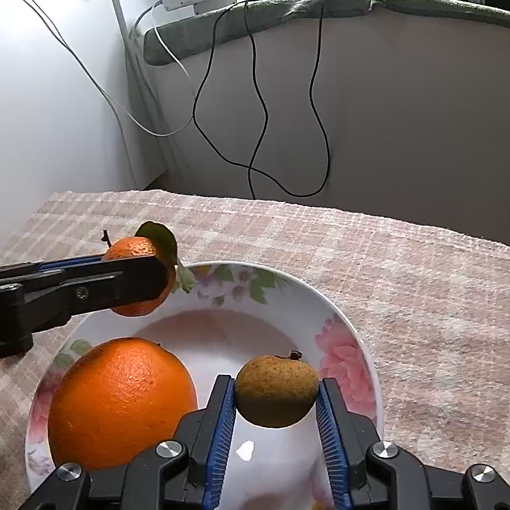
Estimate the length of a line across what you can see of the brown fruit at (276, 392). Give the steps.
Real span ≈ 2.6 cm
Endpoints: (271, 356), (282, 426)
Span in the image = √((282 − 271)² + (426 − 356)²) = 71 px
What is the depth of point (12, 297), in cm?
6.7
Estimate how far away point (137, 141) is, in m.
0.592
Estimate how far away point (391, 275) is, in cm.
21.1
